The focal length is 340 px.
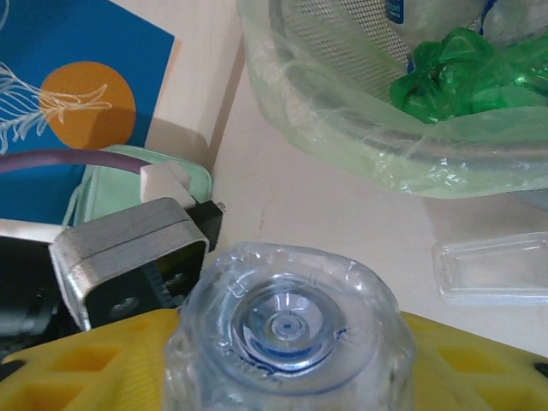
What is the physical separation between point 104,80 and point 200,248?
61.0 cm

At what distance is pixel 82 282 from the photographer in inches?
3.80

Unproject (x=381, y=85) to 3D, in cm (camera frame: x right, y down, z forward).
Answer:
(7.4, -8.2, 22.7)

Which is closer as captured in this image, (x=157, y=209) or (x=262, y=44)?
(x=157, y=209)

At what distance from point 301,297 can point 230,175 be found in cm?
60.2

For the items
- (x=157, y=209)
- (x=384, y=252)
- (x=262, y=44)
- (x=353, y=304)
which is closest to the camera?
(x=353, y=304)

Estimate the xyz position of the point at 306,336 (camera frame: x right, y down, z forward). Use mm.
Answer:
(7, 29, 74)

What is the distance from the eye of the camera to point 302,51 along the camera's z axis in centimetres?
15.5

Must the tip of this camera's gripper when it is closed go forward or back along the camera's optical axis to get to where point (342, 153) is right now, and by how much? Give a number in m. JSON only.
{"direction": "forward", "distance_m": 0.039}

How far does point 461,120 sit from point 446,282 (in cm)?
29.8

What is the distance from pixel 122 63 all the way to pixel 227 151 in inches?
9.87

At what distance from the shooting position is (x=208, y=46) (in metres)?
0.72

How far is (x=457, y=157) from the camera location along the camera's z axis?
9.6 cm

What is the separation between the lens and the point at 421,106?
0.644 ft

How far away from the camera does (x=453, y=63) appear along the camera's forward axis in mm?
184

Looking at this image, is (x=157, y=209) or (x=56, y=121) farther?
(x=56, y=121)

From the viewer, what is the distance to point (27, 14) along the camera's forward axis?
20.38 inches

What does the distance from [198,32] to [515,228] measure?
66.1cm

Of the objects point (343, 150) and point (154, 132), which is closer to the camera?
point (343, 150)

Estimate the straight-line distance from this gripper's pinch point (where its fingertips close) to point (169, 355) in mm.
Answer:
31

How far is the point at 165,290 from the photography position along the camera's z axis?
0.403 ft

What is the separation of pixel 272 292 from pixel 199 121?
717 mm

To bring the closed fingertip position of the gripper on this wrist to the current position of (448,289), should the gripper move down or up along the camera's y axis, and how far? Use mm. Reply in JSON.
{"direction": "down", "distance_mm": 55}

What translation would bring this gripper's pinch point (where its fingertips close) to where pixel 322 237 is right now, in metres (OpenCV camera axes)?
(0.070, 0.012, 0.385)

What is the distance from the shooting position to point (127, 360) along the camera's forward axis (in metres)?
0.07

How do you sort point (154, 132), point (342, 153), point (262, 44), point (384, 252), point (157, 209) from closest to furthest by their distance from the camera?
point (157, 209) → point (342, 153) → point (262, 44) → point (384, 252) → point (154, 132)

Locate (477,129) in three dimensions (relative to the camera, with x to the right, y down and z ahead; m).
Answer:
(0.060, -0.022, 0.098)
